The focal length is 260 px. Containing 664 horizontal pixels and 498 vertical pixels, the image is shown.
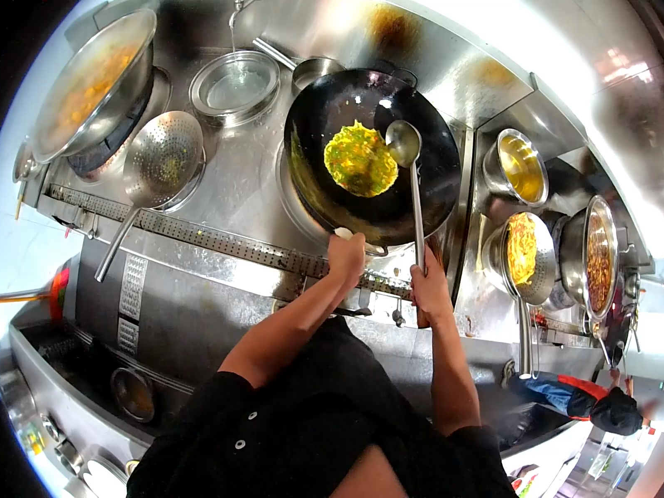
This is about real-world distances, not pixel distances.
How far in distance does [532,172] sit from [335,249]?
83.6 centimetres

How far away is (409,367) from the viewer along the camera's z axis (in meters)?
1.513

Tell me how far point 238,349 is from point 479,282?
29.98 inches

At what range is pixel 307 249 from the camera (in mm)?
743

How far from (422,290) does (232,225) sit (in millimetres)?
556

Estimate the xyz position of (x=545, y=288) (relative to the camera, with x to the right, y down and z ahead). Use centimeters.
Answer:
(70.3, 12.1, 62.5)

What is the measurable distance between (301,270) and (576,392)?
2.065 meters

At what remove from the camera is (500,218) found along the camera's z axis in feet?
2.516

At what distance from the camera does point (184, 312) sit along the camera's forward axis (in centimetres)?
131.0

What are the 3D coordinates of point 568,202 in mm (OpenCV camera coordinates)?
(1320, -303, 967)

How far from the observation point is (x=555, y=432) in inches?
40.00

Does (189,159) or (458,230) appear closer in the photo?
(189,159)

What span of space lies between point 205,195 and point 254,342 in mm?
536

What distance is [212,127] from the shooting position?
0.714m

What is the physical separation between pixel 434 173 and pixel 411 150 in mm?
120

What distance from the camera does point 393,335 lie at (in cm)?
153.4

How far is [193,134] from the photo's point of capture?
63.9 centimetres

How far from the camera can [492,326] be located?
0.758 meters

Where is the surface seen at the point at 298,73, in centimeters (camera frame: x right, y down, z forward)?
(-13.3, -59.1, 70.8)

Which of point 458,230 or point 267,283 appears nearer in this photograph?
point 267,283
